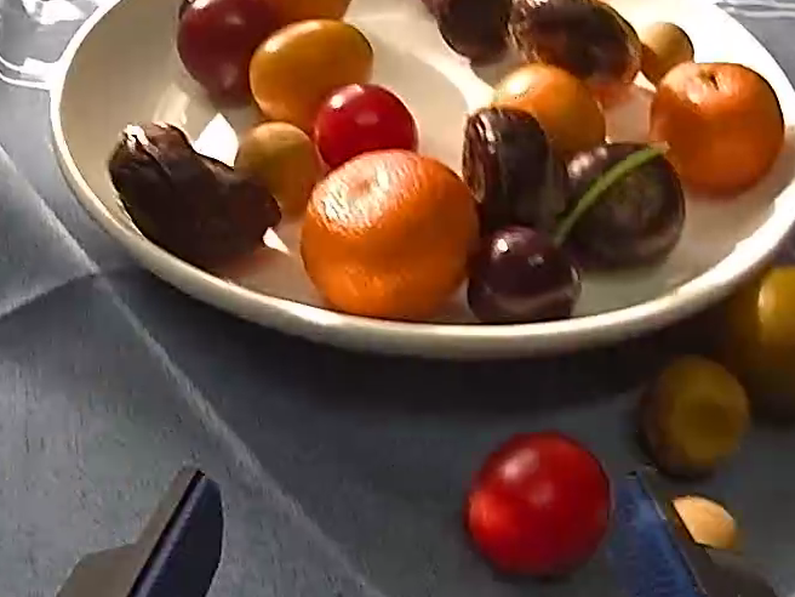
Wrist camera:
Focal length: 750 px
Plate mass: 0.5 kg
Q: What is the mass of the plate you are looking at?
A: 0.5 kg
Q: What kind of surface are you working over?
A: I'm working over a surface covered with a creased grey-blue cloth.
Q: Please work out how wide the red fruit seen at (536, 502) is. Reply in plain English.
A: The red fruit seen at (536, 502) has a width of 3.0 cm.
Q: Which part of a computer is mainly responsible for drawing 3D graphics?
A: The graphics processor (GPU)
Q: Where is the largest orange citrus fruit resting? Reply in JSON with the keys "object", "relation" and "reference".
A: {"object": "largest orange citrus fruit", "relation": "on", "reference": "plate"}
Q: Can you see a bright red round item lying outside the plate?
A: Yes, a shiny red round item is lying off the plate, between your gripper's fingers.
